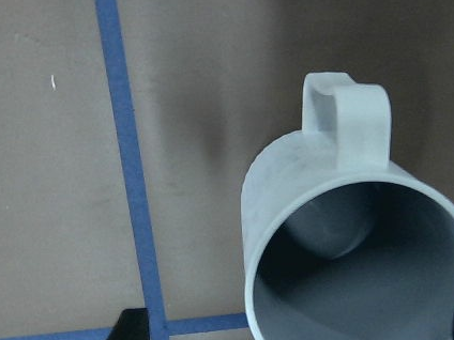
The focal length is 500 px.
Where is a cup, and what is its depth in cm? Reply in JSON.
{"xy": [364, 261], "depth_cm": 25.5}
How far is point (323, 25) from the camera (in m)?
0.248
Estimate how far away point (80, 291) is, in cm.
28.6
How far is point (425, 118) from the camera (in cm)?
26.4
